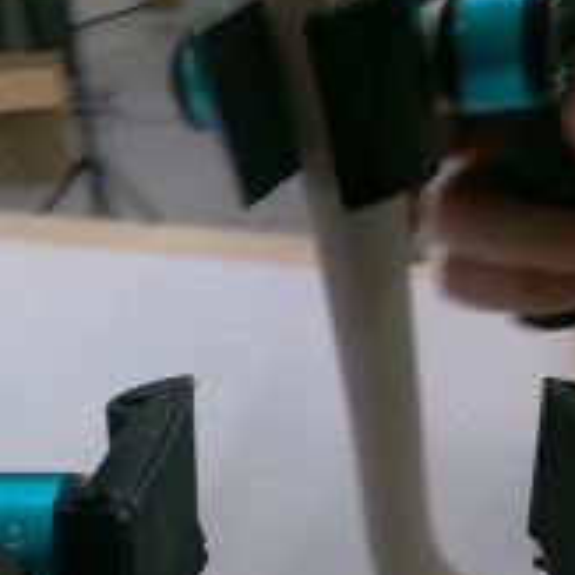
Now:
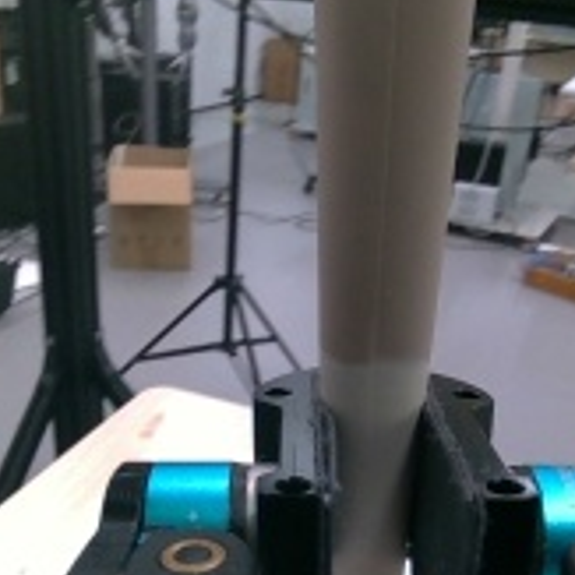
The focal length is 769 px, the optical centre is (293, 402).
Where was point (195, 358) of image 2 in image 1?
hidden
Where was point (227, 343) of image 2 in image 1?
hidden
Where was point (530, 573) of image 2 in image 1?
on the gripper
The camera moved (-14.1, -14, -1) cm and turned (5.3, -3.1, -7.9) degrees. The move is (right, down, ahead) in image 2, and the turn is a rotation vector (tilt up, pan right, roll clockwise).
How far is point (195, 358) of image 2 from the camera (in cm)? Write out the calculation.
Match in image 1: hidden, so can't triangulate
Depth by eye ~ 204.6 cm
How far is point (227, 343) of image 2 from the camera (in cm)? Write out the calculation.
Match in image 1: hidden, so can't triangulate
Depth by eye ~ 184.4 cm
